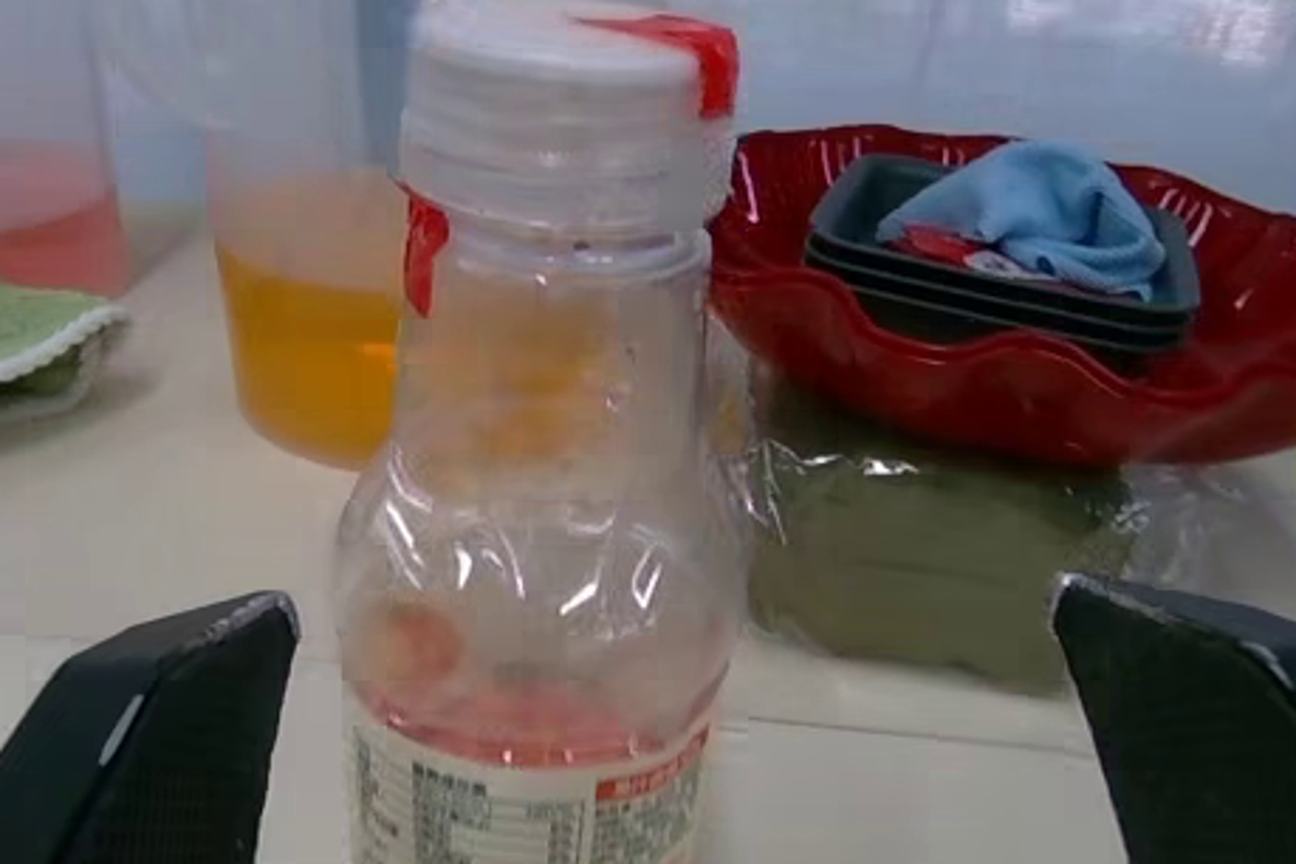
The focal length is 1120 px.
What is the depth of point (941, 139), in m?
0.453
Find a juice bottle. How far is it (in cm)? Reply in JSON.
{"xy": [540, 571], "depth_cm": 14.8}
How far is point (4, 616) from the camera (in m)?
0.330
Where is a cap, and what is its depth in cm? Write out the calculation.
Location: (557, 114)
Edge pixels: (407, 98), (733, 129)
Apparent span = √((733 - 407)² + (129 - 98)²) = 327 px
Actual span ≈ 3.8 cm
Depth = focal length × actual span / apparent span = 1120 × 3.8 / 327 = 13.0 cm
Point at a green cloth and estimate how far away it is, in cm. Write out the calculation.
Location: (902, 552)
Edge pixels: (898, 658), (953, 451)
Apparent span = √((953 - 898)² + (658 - 451)²) = 214 px
Actual span ≈ 6.5 cm
Depth = focal length × actual span / apparent span = 1120 × 6.5 / 214 = 34.0 cm
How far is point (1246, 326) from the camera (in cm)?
39.2
